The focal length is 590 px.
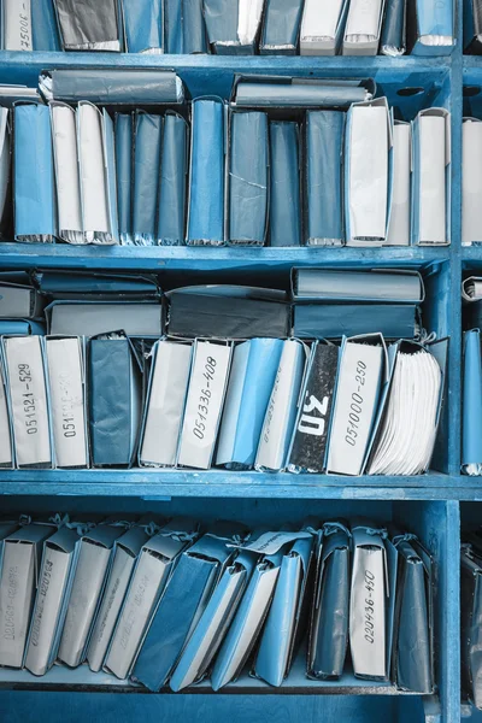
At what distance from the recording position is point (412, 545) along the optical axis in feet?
4.26

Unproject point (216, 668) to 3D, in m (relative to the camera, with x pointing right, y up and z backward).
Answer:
(-0.05, -0.62, -1.20)

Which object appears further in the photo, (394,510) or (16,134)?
(394,510)

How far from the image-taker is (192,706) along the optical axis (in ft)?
5.09

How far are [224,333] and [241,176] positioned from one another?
33 cm

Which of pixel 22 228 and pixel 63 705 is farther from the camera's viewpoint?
pixel 63 705

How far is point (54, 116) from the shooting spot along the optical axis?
44.9 inches

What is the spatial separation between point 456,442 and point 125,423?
2.14ft

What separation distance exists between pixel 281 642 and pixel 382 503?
56 cm

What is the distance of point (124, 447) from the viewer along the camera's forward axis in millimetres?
1175

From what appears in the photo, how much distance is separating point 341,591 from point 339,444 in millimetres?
301

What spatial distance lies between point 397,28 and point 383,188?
12.9 inches

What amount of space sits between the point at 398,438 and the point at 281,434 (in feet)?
0.74

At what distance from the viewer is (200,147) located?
3.80ft

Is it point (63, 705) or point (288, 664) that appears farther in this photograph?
point (63, 705)

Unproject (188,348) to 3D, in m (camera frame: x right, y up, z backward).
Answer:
(-0.10, 0.03, -1.19)

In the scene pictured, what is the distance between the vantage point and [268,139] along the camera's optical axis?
1188 millimetres

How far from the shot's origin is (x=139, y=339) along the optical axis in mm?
1311

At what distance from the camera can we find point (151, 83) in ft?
3.77

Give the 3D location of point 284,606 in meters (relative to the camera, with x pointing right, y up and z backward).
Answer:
(0.09, -0.48, -1.16)

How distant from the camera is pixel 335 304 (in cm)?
127
